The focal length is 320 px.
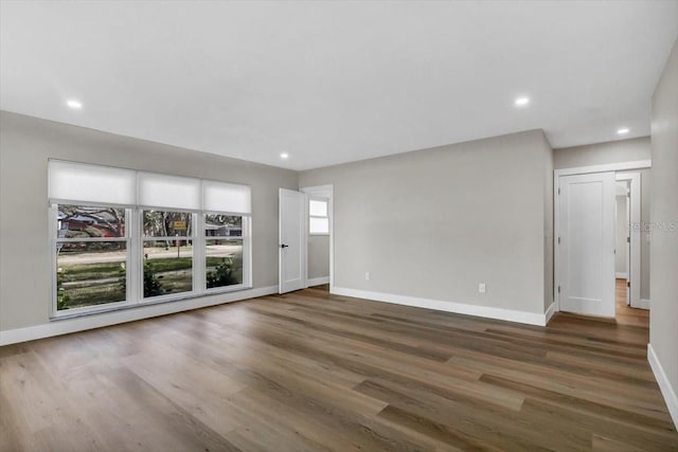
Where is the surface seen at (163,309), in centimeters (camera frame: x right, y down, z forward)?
(-265, 126, 482)

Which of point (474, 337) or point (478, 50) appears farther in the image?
point (474, 337)

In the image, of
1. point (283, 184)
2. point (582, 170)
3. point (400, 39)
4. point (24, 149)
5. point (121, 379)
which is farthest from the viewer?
point (283, 184)

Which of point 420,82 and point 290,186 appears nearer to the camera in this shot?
point 420,82

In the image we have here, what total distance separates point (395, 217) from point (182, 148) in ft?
11.9

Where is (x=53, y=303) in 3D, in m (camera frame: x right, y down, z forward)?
(-3.47, 0.94, 3.88)

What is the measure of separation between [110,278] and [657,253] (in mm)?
6276

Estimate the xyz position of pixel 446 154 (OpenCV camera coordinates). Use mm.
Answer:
(1672, -1120, 4969)

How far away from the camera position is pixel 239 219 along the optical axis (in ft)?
19.8

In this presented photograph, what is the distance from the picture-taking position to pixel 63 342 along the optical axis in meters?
3.64

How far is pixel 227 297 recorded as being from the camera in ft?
18.5

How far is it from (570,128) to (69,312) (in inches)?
265

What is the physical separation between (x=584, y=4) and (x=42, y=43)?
356cm

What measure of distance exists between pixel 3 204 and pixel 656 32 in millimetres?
6103

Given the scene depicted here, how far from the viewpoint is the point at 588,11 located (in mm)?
1937

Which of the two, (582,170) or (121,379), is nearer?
(121,379)

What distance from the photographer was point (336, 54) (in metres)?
2.41

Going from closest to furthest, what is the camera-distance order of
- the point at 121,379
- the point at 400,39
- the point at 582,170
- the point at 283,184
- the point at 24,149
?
the point at 400,39, the point at 121,379, the point at 24,149, the point at 582,170, the point at 283,184

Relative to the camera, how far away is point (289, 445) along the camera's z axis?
185cm

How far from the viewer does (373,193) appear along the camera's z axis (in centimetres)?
580

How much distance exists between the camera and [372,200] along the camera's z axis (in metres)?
5.81

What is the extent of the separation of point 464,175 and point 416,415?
3.61 metres

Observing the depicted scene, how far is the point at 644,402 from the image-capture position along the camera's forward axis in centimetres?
229
